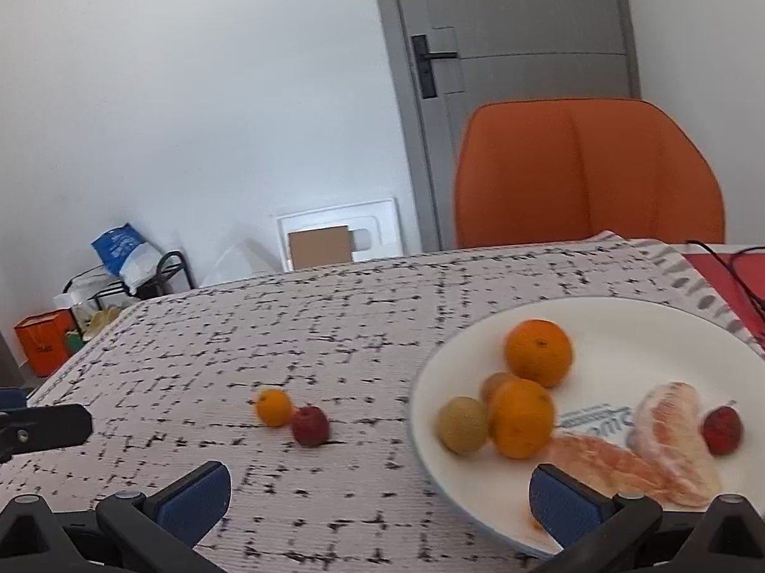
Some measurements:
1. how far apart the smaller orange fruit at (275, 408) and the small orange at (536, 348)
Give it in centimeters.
About 16.6 centimeters.
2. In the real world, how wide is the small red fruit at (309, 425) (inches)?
I'd estimate 0.9 inches.
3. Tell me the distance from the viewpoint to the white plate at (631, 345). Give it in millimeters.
I'd say 270 millimeters.
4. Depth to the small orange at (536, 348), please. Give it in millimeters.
The small orange at (536, 348) sits about 258 millimeters away.
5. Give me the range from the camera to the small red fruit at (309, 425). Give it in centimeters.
Somewhere near 27.3 centimeters.
